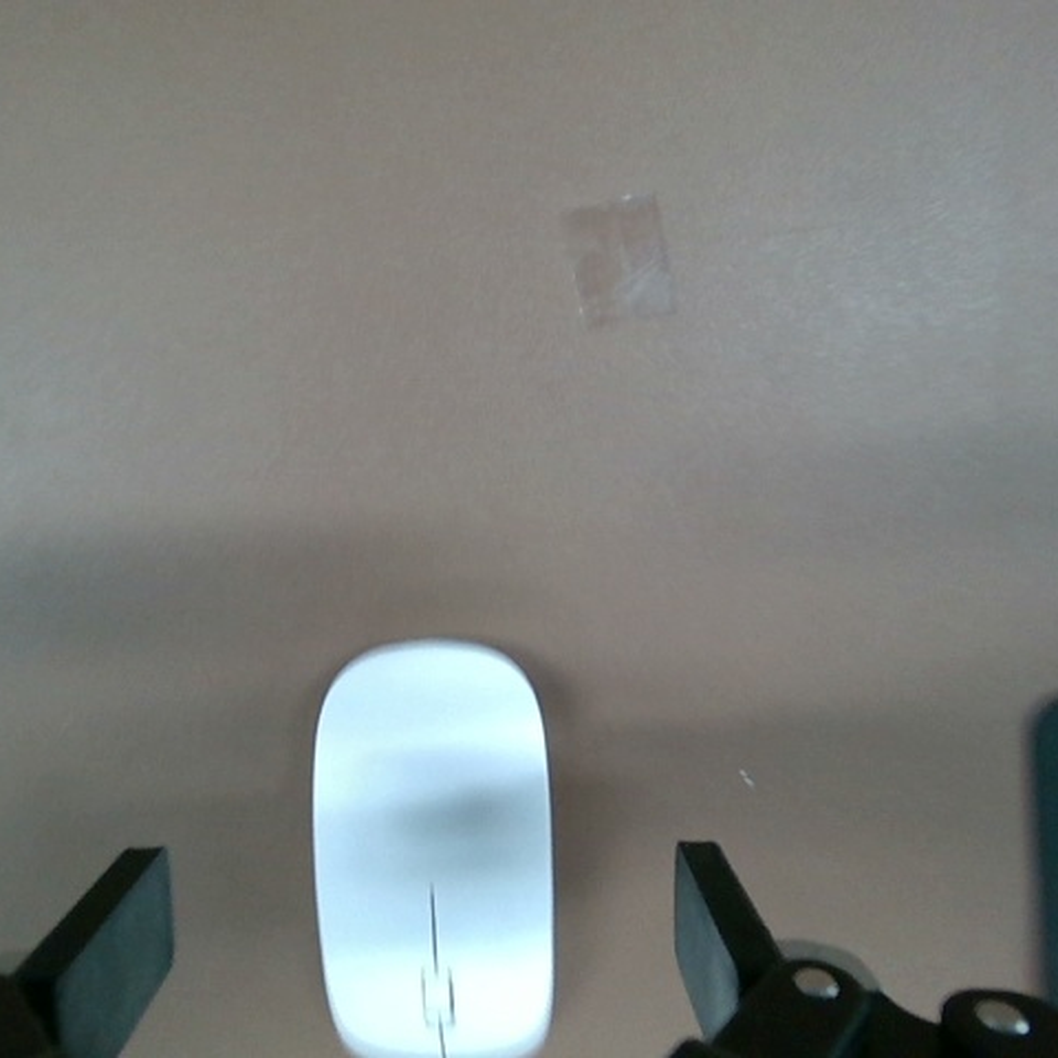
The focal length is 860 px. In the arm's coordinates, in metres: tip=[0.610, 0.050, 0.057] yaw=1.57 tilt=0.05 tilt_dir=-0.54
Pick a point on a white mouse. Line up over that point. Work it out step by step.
White mouse: at (433, 803)
Where the gripper would land: (442, 772)
Error right in the image: about -0.003 m
Error up in the image: about -0.007 m
Image right, in the arm's axes = (cos(yaw), sin(yaw)) = (cos(1.57), sin(1.57)) = (0.001, 1.000)
Image up, in the arm's axes = (-sin(yaw), cos(yaw)) = (-1.000, 0.001)
Move = error right * image right + error up * image up = -0.003 * (0.001, 1.000) + (-0.007) * (-1.000, 0.001) = (0.007, -0.003) m
New position = tip + move = (0.610, 0.050) + (0.007, -0.003) = (0.617, 0.047) m
Length of the move = sqrt(0.007^2 + (-0.003)^2) = 0.008 m
Lined up to begin with (within 0.02 m)? 0.008 < 0.02, so yes
